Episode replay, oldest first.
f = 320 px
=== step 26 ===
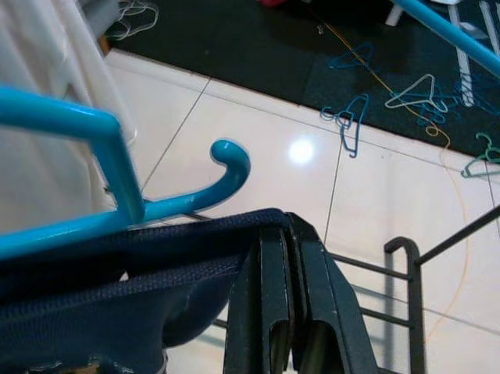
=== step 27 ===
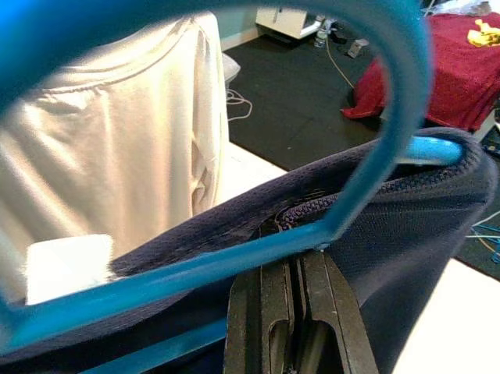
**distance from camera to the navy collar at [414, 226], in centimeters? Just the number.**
10.4

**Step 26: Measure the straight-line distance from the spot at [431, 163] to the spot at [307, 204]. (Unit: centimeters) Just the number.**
46.6

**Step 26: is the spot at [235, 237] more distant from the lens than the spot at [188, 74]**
nope

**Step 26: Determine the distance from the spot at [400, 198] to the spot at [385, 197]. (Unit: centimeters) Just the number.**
5.0

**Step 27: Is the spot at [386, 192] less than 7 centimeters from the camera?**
nope

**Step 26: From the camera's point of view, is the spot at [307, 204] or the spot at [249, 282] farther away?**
spot at [307, 204]

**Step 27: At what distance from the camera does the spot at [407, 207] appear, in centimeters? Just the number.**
9.6

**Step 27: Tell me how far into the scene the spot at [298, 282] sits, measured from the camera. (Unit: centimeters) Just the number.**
7.4

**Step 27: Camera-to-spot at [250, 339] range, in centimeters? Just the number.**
6.2

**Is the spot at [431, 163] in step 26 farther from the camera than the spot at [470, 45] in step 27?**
nope

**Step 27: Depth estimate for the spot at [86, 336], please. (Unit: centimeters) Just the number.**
9.1

